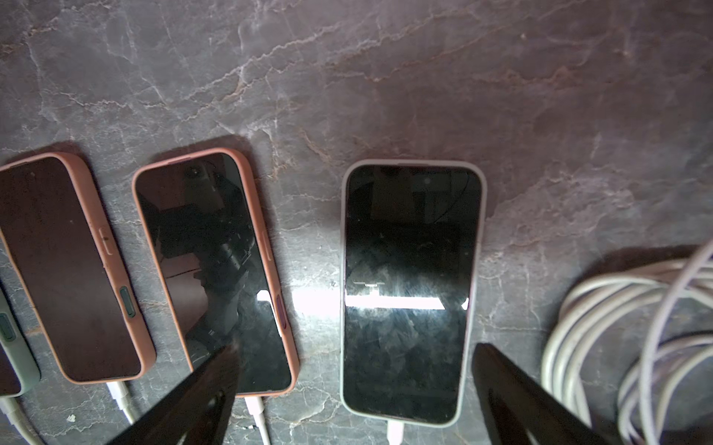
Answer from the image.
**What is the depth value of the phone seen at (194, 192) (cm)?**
15.0 cm

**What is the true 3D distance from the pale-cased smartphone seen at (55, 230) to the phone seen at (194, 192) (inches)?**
4.3 in

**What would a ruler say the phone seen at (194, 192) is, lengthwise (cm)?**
15.4 cm

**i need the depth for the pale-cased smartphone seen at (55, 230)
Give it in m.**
0.169 m

